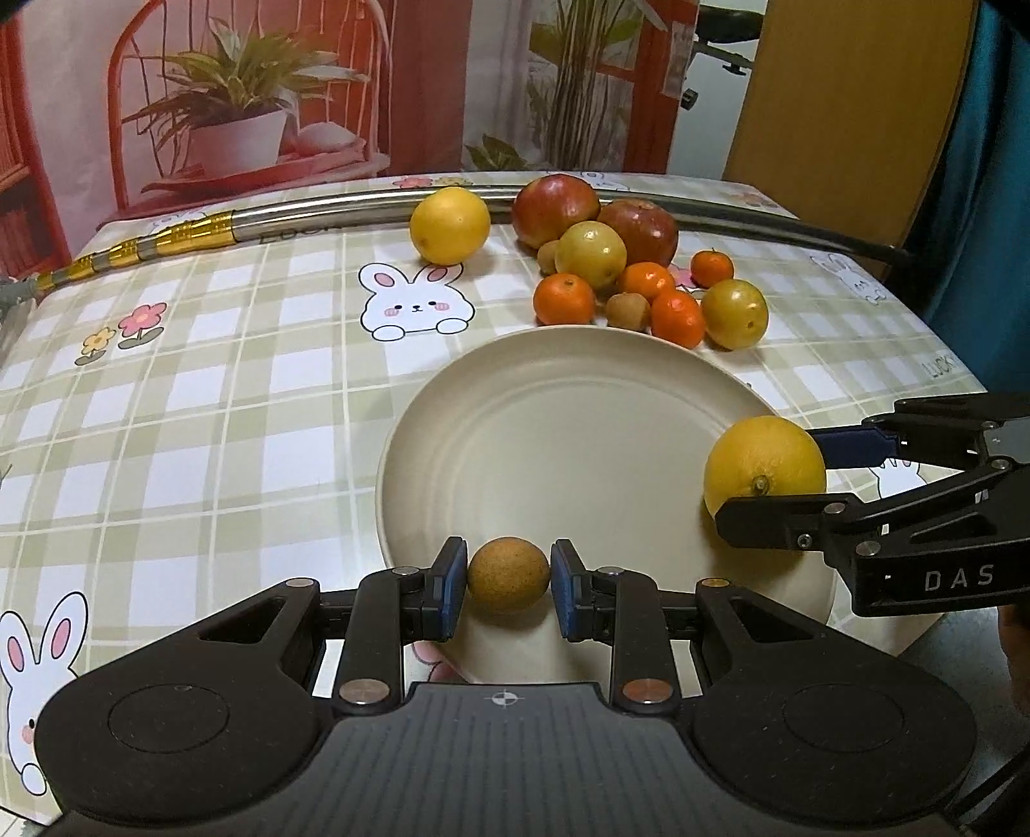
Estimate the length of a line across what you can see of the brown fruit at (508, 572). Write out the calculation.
True size: about 2.6 cm
Edge pixels: (505, 536), (512, 616)
Size in pixels = sqrt((512 - 505)^2 + (616 - 536)^2) = 80 px
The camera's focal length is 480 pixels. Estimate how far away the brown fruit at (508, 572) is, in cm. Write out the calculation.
Depth = focal length * true size / size in pixels = 480 * 2.6 / 80 = 15.6 cm
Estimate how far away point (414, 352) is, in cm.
26.6
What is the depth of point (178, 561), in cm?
16.8
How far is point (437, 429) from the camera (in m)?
0.209
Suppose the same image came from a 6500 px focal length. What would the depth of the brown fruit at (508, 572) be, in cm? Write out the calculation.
Depth = focal length * true size / size in pixels = 6500 * 2.6 / 80 = 211.2 cm
